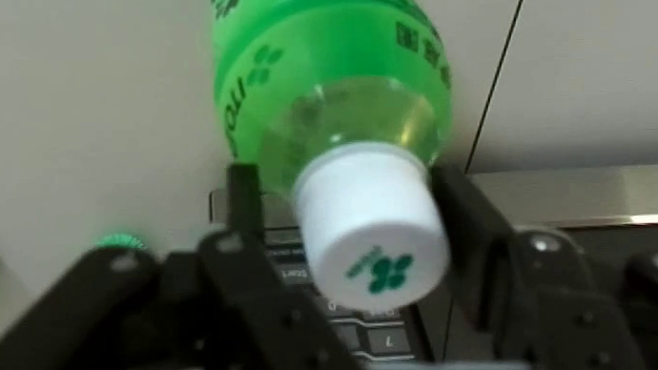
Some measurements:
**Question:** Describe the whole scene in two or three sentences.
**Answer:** A black gripper is positioned around a bottle with a green label and a white cap marked with a green leaf-like logo. Behind it is a pale surface with a dark seam, and a dark panel with labeled buttons, including one that reads Start. A small green ridged object, possibly a cap, sits on the left.

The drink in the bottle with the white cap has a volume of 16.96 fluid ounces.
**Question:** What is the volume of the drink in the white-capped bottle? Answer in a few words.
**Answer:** 16.96 fluid ounces

**Question:** distance from the green bottle located at 324,6 to the spot at pixel 359,298 in cm? Format: JSON
**Answer:** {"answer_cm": 7.3}

**Question:** Does the spot at pixel 490,330 appear deeper in the image than the spot at pixel 592,33? Format: JSON
**Answer:** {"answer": false}

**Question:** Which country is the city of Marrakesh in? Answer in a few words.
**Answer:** Morocco

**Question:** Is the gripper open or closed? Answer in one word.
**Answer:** Open

**Question:** How far does the camera sit from the green bottle located at 324,6 in cm? Format: JSON
**Answer:** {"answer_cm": 17.6}

**Question:** The spot at pixel 359,298 is how far from the camera in cm? Format: JSON
**Answer:** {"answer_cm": 15.7}

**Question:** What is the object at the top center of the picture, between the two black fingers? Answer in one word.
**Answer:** Bottle

